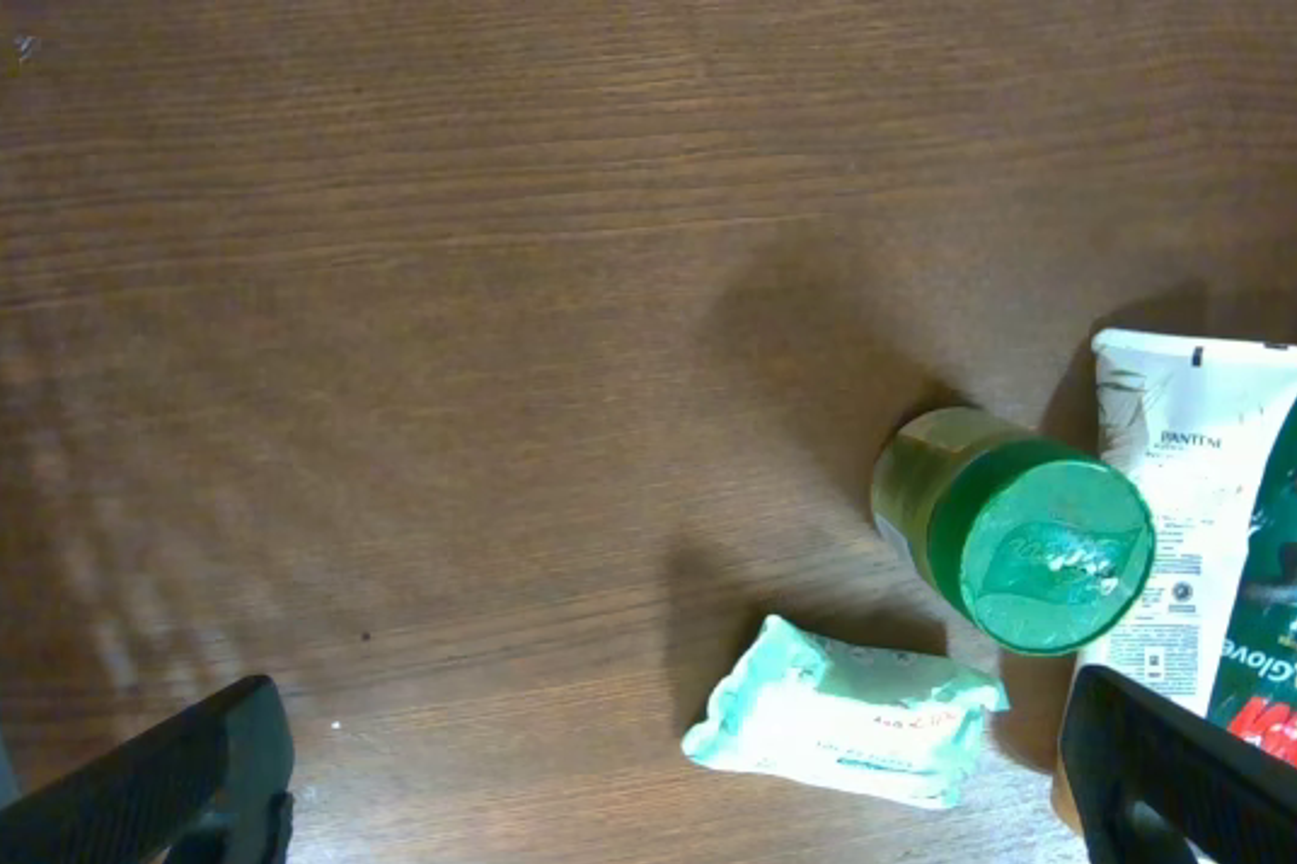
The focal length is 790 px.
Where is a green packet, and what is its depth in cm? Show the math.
Location: (838, 715)
Edges: (719, 685), (979, 751)
Apparent span = √((979 − 719)² + (751 − 685)²) = 268 px
Real span ≈ 11.1 cm
Distance from the camera = focal length × real span ÷ apparent span = 790 × 11.1 ÷ 268 = 32.7 cm
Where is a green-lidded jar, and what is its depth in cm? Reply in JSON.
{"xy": [1015, 521], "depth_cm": 23.9}
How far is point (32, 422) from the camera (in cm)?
28.4
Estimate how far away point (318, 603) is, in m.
0.309
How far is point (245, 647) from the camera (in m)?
0.310
